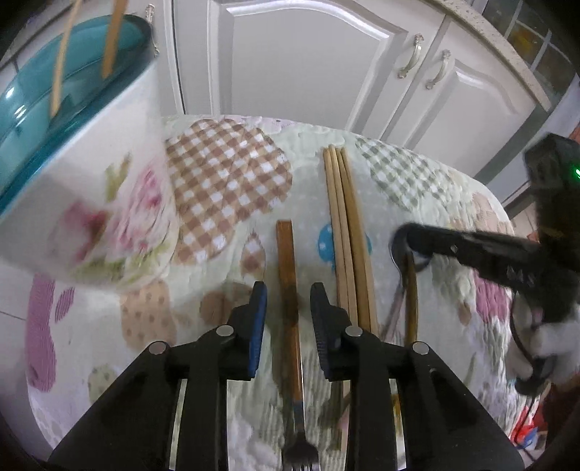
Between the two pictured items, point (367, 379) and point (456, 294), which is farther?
point (456, 294)

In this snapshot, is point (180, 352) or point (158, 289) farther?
point (158, 289)

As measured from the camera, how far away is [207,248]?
14.0 centimetres

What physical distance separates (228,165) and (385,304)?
0.160 m

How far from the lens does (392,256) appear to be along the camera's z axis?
0.517 ft

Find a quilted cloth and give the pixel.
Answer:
(232, 170)

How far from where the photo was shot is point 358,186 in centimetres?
18.1

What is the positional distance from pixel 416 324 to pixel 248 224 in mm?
141

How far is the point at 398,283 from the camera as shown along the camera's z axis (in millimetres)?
149

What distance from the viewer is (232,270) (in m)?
0.136

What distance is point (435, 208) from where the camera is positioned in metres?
0.189

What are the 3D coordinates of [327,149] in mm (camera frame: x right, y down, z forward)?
(36, -79, 189)

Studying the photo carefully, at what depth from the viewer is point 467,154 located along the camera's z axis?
1.552ft

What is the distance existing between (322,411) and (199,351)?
91 mm

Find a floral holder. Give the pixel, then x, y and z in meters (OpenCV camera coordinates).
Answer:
(120, 203), at (-0.059, -0.012, 0.062)

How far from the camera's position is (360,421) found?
0.137 feet

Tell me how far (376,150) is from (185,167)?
18.5cm

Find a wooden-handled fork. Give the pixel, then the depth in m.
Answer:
[288,275], 0.139 m

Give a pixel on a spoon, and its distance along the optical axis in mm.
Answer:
[410,290], 145 mm

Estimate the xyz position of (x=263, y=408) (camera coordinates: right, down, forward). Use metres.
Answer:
(-0.014, 0.100, 0.102)

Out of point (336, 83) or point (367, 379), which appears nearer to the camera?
point (367, 379)
